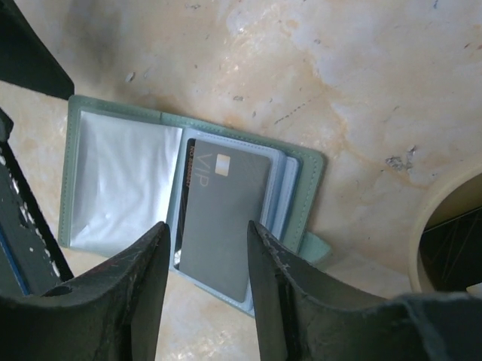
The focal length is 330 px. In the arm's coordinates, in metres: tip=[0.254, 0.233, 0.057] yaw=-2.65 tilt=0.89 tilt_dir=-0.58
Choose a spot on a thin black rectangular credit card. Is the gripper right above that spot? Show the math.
Thin black rectangular credit card: pixel (227, 172)
Spot straight below the gripper: (240, 214)
Offset right in the picture ~ -0.008 m
Offset up in the picture ~ 0.023 m
Picture right, in the arm's axes = (cos(yaw), sin(yaw)) = (cos(-2.65), sin(-2.65)) = (-0.882, -0.472)
Picture up, in the arm's axes = (-sin(yaw), cos(yaw)) = (0.472, -0.882)
Move = offset right * picture right + offset up * picture up = -0.008 * (-0.882, -0.472) + 0.023 * (0.472, -0.882) = (0.018, -0.017) m
Target = tip + move = (0.254, 0.233) + (0.018, -0.017) = (0.272, 0.216) m
Distance to move = sqrt(0.018**2 + (-0.017)**2) = 0.025 m
Lined up (within 0.02 m)? 0.025 >= 0.02, so no
